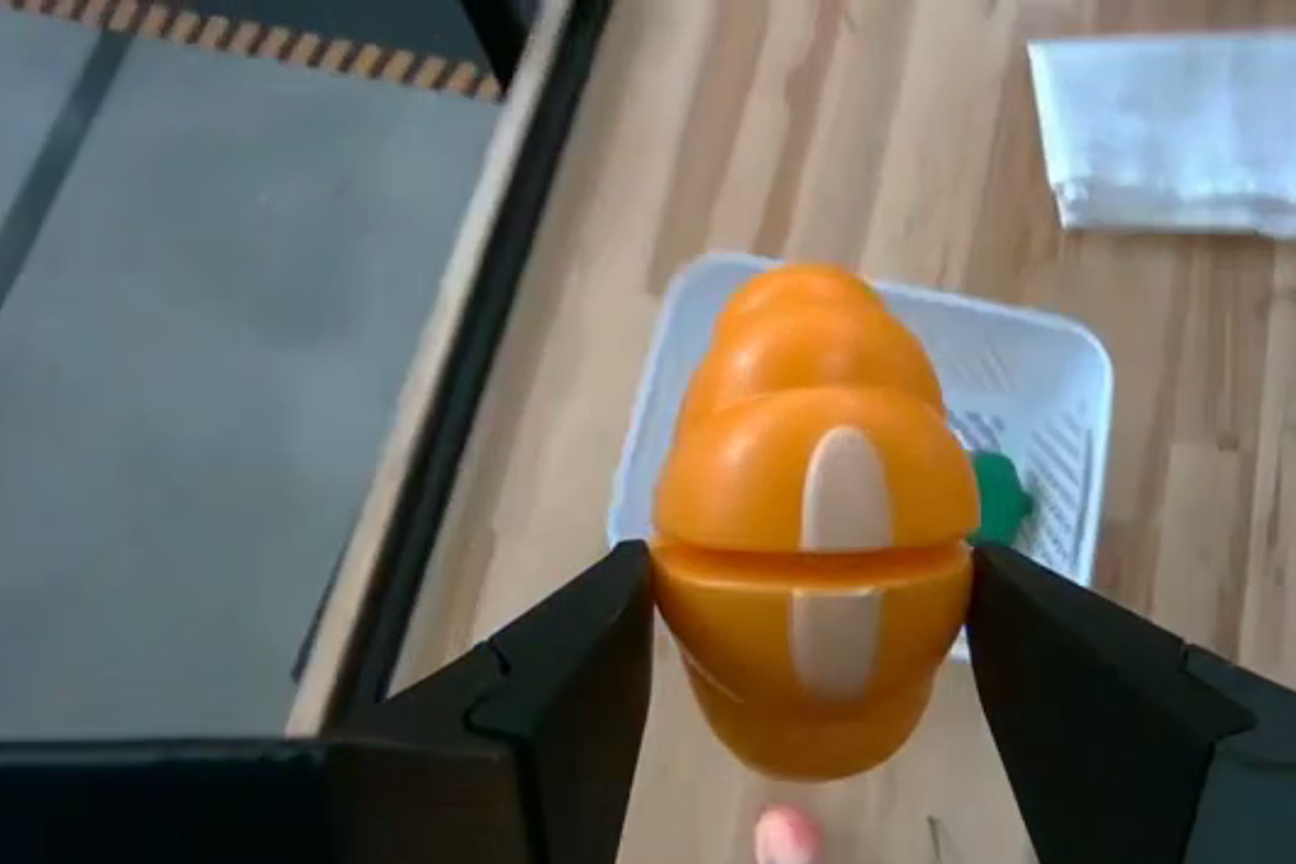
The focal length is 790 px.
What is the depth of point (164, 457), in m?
1.358
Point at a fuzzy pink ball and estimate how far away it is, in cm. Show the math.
Location: (787, 838)
Edge pixels: (755, 840), (821, 840)
Apparent size = 821 − 755 = 66 px
True size ≈ 3.0 cm
Depth = focal length × true size / apparent size = 790 × 3.0 / 66 = 35.9 cm
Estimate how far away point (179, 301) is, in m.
1.430
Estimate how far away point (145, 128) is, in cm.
152.6
